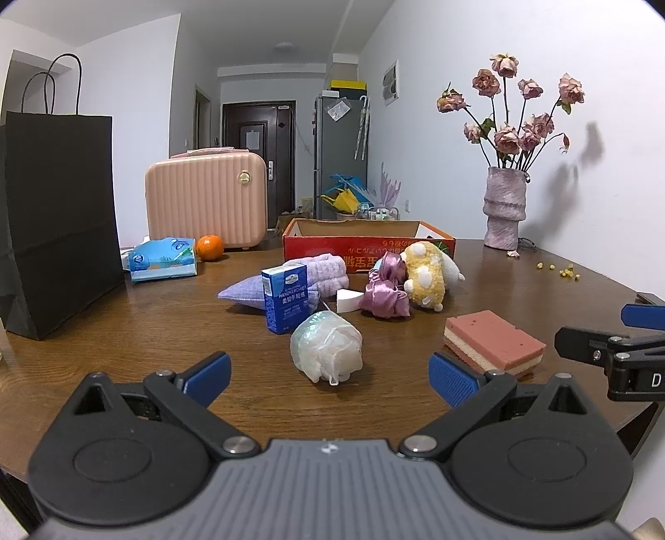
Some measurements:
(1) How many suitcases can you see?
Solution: Just one
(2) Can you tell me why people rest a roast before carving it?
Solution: Resting lets the juices settle back into the meat, so less runs out when it's carved.
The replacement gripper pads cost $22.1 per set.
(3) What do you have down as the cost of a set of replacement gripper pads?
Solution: $22.1 per set
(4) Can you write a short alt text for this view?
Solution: A robot gripper faces a wooden table holding assorted household items and a vase of dried-looking flowers.
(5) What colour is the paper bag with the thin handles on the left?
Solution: The paper bag is black.
(6) I need to know: is the purple satin scrunchie at <384, 293> over 80 cm from the camera?
Solution: no
(7) So how far is the yellow-and-white plush toy at <428, 276> from the pink sponge at <493, 341>?
Solution: 14.5 cm
